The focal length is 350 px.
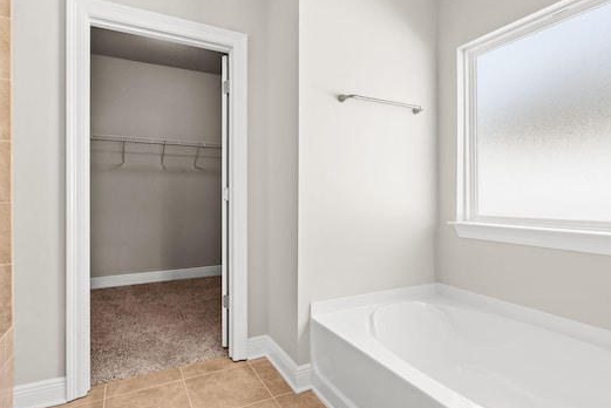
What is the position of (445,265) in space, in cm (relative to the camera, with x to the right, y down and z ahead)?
(91, 40, 231)

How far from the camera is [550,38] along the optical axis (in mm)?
1793

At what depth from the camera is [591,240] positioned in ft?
5.20

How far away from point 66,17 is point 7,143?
26.4 inches

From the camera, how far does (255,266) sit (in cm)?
220

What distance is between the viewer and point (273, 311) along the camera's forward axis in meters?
2.15

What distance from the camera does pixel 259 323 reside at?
2229 millimetres

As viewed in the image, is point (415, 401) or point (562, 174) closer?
point (415, 401)

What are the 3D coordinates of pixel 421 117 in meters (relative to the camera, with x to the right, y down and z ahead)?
(0.75, -0.56, 2.25)

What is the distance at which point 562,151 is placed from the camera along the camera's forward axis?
5.83ft

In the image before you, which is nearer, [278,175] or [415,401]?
[415,401]

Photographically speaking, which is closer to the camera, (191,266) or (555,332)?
(555,332)

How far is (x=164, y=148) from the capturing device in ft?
12.8

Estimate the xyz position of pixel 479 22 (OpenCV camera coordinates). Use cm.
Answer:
(103, -108, 204)

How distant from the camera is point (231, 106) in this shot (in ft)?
6.95

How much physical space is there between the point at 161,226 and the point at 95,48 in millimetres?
1938

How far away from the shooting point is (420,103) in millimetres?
2249

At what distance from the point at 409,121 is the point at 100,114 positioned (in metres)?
3.15

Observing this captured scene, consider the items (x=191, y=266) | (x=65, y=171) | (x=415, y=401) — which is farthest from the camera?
(x=191, y=266)

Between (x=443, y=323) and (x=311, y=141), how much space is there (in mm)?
1262

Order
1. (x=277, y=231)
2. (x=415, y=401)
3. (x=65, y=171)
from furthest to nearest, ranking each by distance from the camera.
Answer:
(x=277, y=231) > (x=65, y=171) > (x=415, y=401)

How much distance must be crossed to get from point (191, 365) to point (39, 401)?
2.36 feet

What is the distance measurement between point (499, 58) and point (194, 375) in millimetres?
2530
